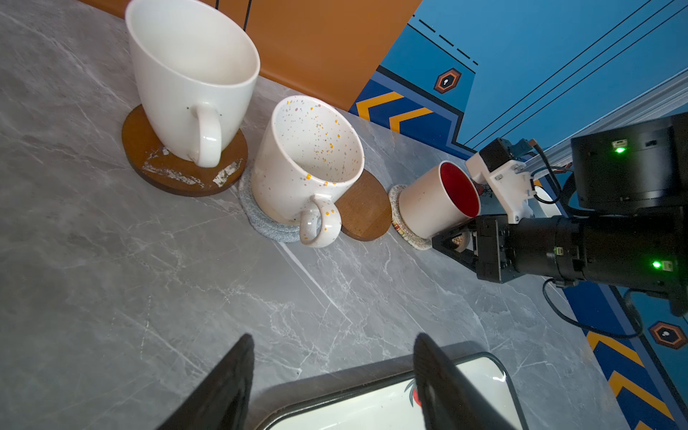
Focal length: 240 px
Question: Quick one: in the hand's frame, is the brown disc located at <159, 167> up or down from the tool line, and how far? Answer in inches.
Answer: The up/down offset of the brown disc located at <159, 167> from the tool axis, in the gripper's own frame, is 0.9 in up.

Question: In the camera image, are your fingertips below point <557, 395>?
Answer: No.

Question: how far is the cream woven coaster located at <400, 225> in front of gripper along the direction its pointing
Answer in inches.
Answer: 9.8 in in the pointing direction.

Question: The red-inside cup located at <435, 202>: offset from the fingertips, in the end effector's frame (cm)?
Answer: In the end effector's own frame, reaching the red-inside cup located at <435, 202> takes a move of 13.6 cm to the right, 4.5 cm down and 22.4 cm forward.

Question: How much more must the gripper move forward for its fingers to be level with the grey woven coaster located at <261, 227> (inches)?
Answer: Around 6.1 in to go.

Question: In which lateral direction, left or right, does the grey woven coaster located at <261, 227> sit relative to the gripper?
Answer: Left, as far as I can tell.

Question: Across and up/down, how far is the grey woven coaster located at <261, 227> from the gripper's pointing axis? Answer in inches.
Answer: To center the grey woven coaster located at <261, 227> on the tool axis, the gripper moves 2.9 in to the left and 1.5 in down.

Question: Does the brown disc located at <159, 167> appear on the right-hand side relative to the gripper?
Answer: no

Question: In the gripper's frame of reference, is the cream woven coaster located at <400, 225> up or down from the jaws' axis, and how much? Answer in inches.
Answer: In gripper coordinates, the vertical correction needed to align with the cream woven coaster located at <400, 225> is 3.6 in down.

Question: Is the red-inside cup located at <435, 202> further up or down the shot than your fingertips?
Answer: The red-inside cup located at <435, 202> is further up in the shot.

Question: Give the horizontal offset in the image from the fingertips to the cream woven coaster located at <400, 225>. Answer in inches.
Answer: 3.9 in to the right to line up with the cream woven coaster located at <400, 225>.

